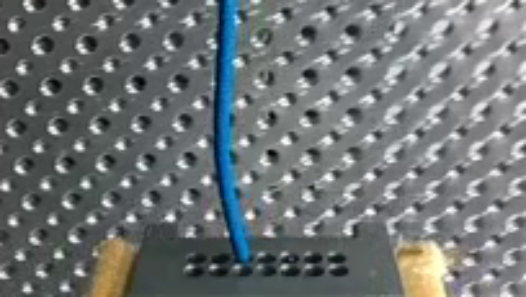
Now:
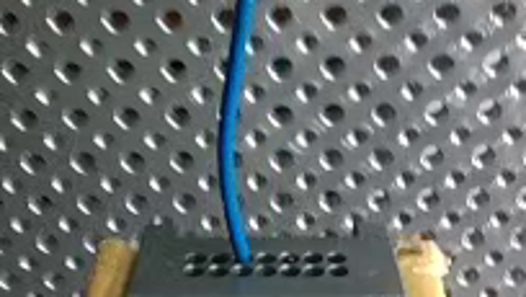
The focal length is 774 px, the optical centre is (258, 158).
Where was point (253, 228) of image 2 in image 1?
hidden
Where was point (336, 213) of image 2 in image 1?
hidden
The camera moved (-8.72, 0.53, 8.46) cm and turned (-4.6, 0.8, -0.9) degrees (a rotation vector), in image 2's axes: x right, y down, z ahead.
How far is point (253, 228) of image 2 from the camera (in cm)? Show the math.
Match in image 1: hidden, so can't triangulate
Depth ≈ 32.6 cm
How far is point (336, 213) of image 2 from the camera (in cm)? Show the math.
Match in image 1: hidden, so can't triangulate
Depth ≈ 32.0 cm
